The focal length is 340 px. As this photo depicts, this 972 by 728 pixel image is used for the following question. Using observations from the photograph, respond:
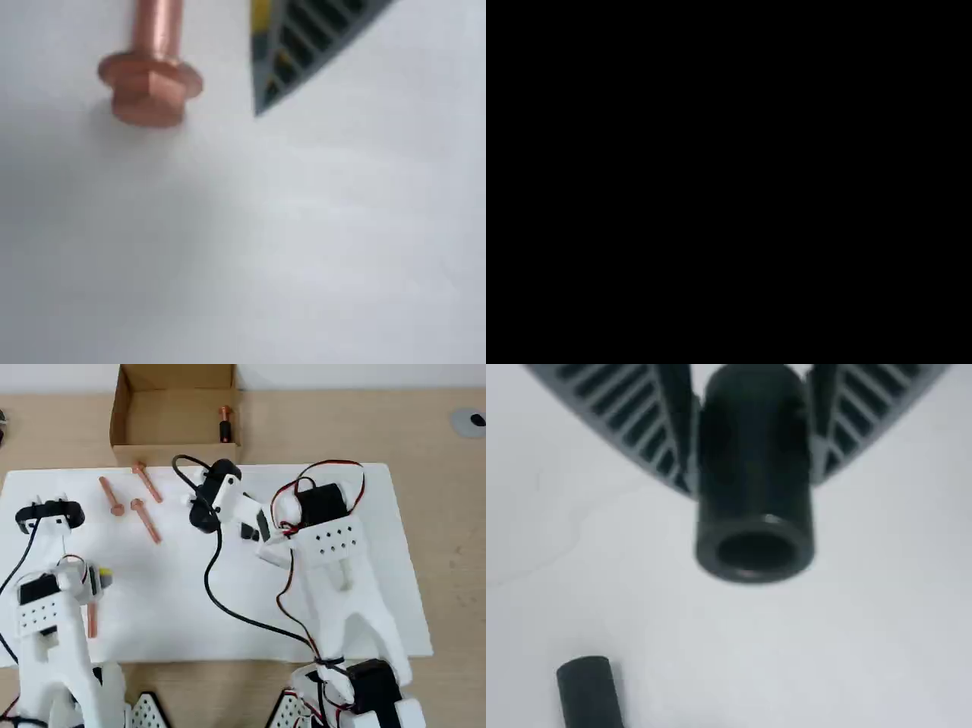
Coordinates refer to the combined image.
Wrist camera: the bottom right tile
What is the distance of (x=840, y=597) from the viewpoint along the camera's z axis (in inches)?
10.74

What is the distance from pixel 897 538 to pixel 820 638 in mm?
99

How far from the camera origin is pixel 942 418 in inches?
9.86

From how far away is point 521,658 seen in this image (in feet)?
0.81

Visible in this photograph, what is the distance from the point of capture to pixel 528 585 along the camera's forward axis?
0.776ft

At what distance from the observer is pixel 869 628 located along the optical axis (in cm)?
28.3

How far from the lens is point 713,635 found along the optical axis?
265mm

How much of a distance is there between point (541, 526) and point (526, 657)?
9.8 centimetres

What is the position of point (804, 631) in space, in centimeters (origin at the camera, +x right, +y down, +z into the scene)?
(6.4, 7.3, 27.5)

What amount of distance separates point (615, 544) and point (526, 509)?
0.196 ft

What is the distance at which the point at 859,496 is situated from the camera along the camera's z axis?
25.6 centimetres

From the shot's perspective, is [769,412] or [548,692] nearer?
[769,412]

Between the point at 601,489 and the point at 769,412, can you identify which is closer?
the point at 769,412

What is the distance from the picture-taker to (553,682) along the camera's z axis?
0.26 meters

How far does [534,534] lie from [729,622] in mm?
151

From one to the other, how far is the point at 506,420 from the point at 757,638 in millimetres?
227

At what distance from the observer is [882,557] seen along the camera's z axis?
271mm

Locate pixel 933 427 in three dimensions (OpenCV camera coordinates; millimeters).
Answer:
(152, -83, 251)

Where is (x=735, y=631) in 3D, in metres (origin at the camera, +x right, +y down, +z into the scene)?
(0.008, 0.071, 0.267)

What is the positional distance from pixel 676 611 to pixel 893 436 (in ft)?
0.67
